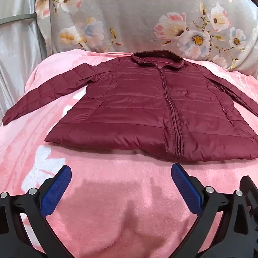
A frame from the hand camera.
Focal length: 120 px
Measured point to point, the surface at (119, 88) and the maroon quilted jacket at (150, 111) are 152 mm apart.
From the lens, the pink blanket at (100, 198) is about 154 mm away.
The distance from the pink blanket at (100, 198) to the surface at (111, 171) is 48 mm.
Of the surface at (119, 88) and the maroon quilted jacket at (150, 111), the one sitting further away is the surface at (119, 88).
